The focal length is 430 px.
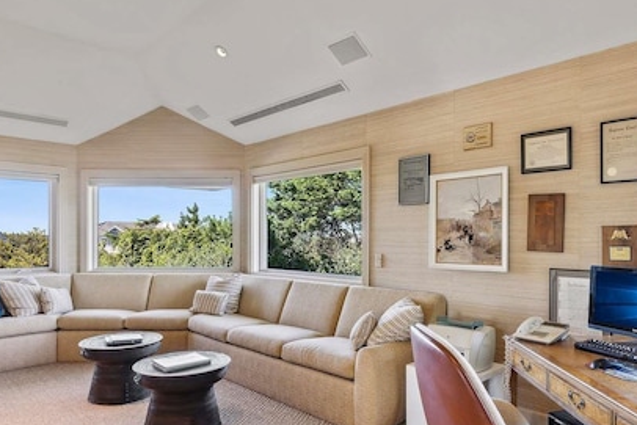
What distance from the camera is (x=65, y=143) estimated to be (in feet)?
18.3

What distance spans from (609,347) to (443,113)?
2.20 metres

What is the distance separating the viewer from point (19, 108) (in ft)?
15.7

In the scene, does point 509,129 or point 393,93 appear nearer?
point 509,129

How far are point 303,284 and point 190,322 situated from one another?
1.32 metres

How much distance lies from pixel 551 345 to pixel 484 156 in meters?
1.58

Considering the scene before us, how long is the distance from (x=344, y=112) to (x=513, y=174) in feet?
5.82

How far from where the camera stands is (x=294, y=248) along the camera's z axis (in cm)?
522

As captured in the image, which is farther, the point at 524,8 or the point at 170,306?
the point at 170,306

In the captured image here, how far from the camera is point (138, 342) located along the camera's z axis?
11.6 feet

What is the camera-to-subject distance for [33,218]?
5.49 metres

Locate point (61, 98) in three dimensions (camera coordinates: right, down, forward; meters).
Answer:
(-2.70, -1.19, 4.81)

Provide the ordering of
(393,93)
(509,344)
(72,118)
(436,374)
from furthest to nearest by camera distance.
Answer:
(72,118) > (393,93) > (509,344) > (436,374)

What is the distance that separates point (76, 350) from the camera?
4583 mm

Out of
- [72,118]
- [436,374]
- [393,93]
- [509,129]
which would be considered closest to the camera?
[436,374]

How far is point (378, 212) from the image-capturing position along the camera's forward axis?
407cm

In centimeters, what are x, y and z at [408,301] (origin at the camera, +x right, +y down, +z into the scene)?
(71, 71, 332)

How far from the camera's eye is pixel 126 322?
4.61 meters

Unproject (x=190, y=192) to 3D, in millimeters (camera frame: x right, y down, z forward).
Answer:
(-1660, -242, 5785)

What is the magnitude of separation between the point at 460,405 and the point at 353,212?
3330mm

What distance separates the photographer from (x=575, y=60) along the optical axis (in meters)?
2.85

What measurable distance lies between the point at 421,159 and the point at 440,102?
0.47m
